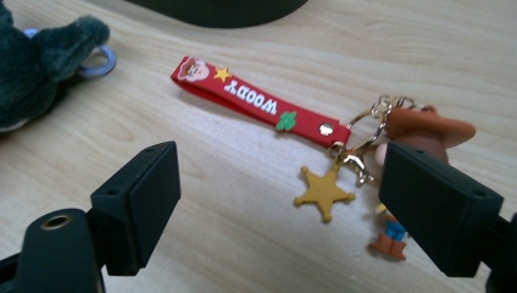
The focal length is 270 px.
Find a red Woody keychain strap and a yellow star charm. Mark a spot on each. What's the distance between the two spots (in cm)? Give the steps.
Red Woody keychain strap: at (205, 79), depth ~ 15.2 cm
Yellow star charm: at (323, 193), depth ~ 13.5 cm
Gap across the image ~ 8.9 cm
Depth gap = 15.2 - 13.5 = 1.7 cm
Total distance = sqrt(gap across the image**2 + depth gap**2) = sqrt(8.9**2 + 1.7**2) = 9.1 cm
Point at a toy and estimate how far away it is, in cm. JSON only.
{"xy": [44, 55], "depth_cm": 13.9}
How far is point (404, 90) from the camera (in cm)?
16.6
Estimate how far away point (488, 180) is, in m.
0.141
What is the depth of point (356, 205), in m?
0.134
